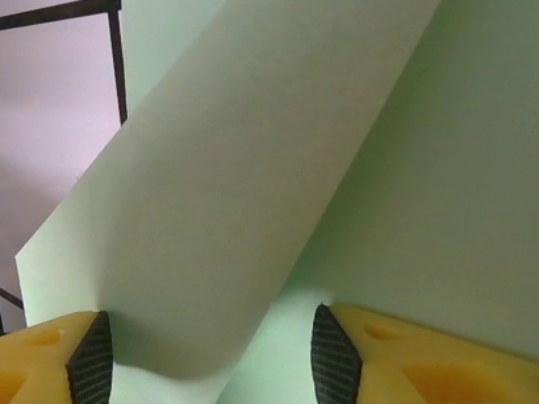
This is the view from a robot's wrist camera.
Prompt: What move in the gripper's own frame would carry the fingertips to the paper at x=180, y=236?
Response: left 6 millimetres / up 19 millimetres / forward 3 millimetres

